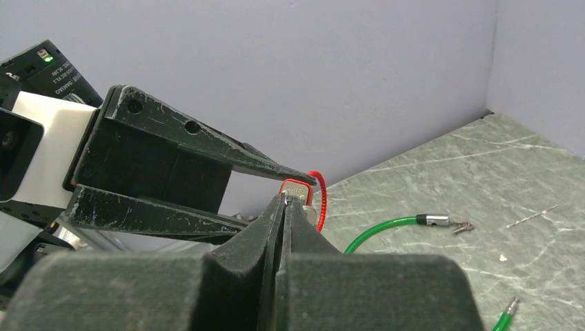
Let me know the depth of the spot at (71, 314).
~0.029 meters
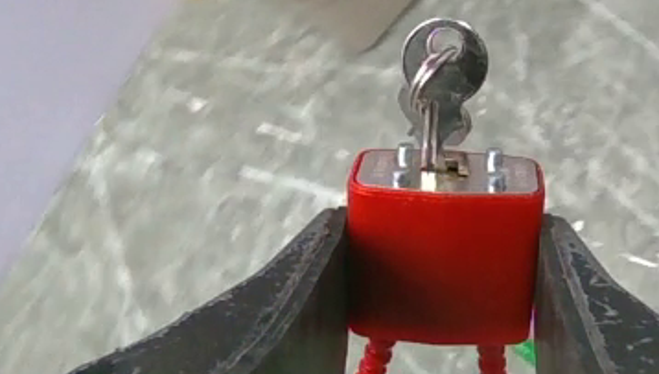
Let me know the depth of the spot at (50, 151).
~0.749 meters
